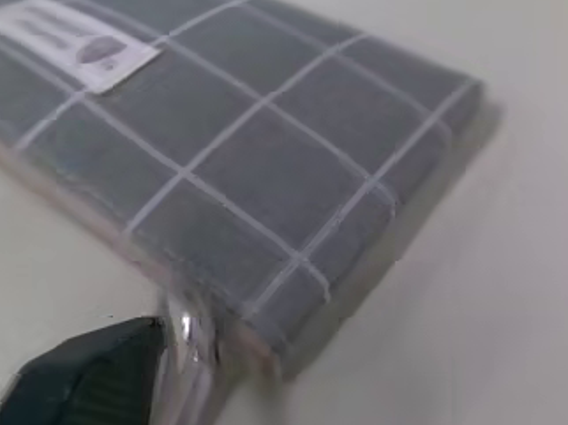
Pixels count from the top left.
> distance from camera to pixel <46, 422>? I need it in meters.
0.066 m
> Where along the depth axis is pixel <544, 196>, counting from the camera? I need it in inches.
8.6 in
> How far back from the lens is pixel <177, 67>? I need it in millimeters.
236 mm
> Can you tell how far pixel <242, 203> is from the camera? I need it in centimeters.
19.4 cm
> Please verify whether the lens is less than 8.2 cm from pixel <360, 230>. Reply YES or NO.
NO
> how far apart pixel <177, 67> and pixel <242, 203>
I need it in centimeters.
6.6 cm
